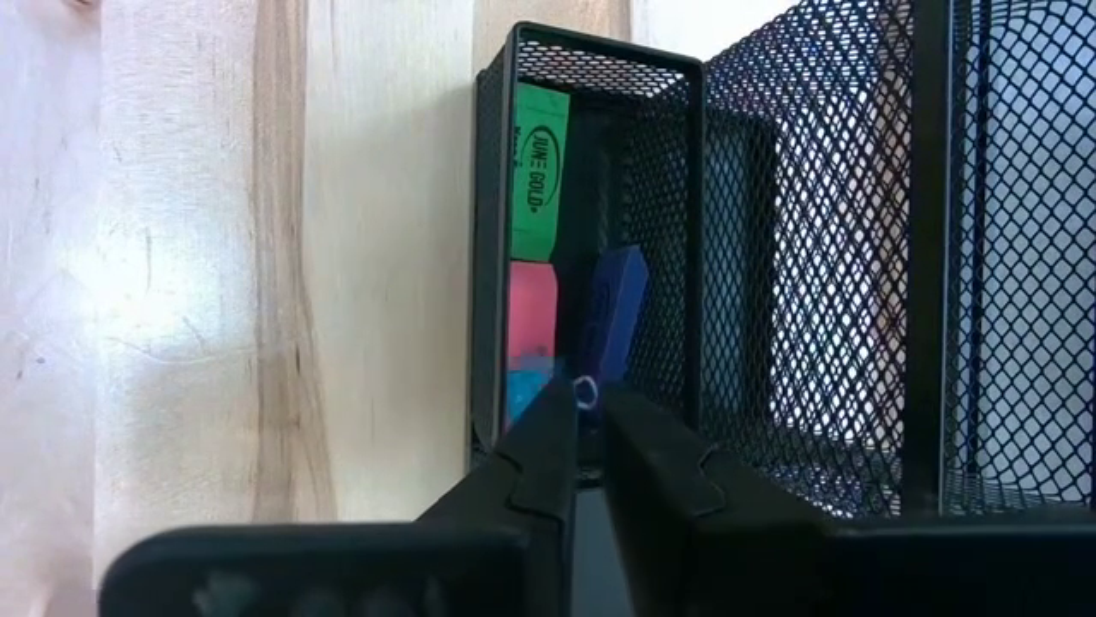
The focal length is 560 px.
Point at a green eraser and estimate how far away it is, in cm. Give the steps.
Pixel: (542, 112)
Opposite edges: (531, 259), (543, 90)
Apparent span = sqrt((543 - 531)^2 + (259 - 90)^2) = 169 px
True span ≈ 4.7 cm
Distance = focal length * true span / apparent span = 560 * 4.7 / 169 = 15.6 cm
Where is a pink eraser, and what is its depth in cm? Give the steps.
Pixel: (531, 335)
Opposite edges: (530, 356), (534, 265)
Apparent span = sqrt((534 - 530)^2 + (356 - 265)^2) = 91 px
True span ≈ 2.5 cm
Distance = focal length * true span / apparent span = 560 * 2.5 / 91 = 15.4 cm
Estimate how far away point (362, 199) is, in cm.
14.9
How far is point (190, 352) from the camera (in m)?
0.136
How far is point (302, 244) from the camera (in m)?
0.144
